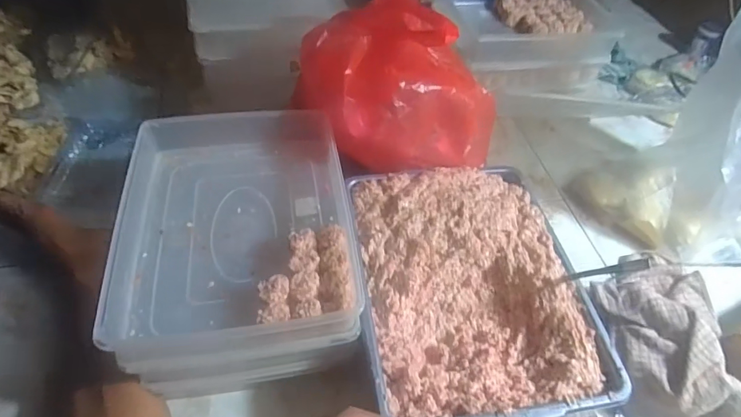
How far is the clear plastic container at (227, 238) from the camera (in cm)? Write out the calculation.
Edges: (114, 224), (346, 225)
True size ≈ 32.1 cm
Size in the image = √((346 - 114)² + (225 - 224)²) = 232 px
Focal length ≈ 440 px
Depth = focal length × true size / size in the image = 440 × 32.1 / 232 = 60.9 cm
